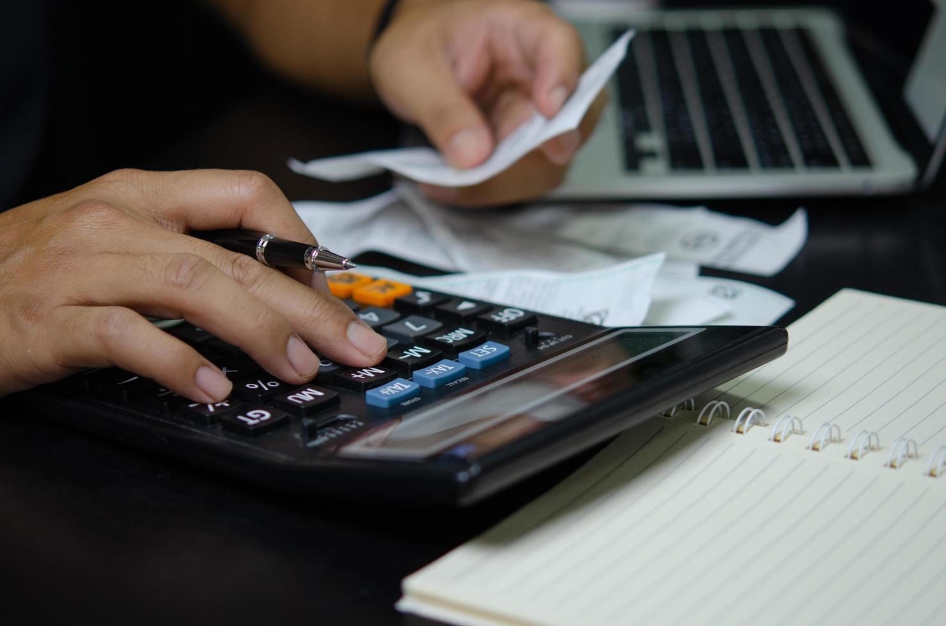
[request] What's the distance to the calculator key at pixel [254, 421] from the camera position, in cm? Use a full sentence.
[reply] From the lens, the calculator key at pixel [254, 421] is about 34.5 centimeters away.
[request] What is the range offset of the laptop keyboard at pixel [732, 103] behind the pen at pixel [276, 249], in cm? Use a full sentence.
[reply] Compared with the pen at pixel [276, 249], the laptop keyboard at pixel [732, 103] is farther from the lens by 20.4 centimeters.
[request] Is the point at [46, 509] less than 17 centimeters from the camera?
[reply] no
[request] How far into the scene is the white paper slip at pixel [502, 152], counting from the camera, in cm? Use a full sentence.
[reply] Measured from the camera, the white paper slip at pixel [502, 152] is 50.2 centimeters away.
